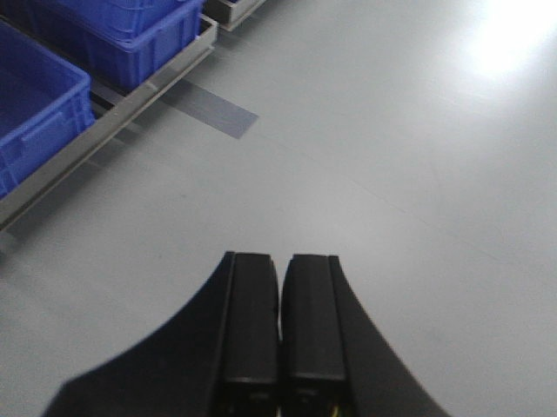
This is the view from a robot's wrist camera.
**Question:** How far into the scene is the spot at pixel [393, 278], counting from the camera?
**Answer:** Around 4.0 feet.

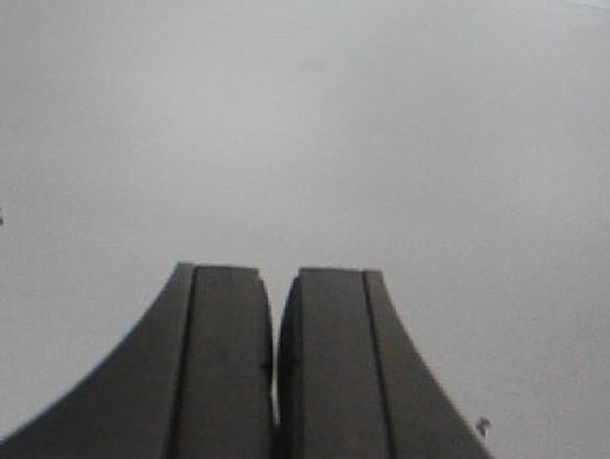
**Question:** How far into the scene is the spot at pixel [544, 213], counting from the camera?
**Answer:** Around 4.3 feet.

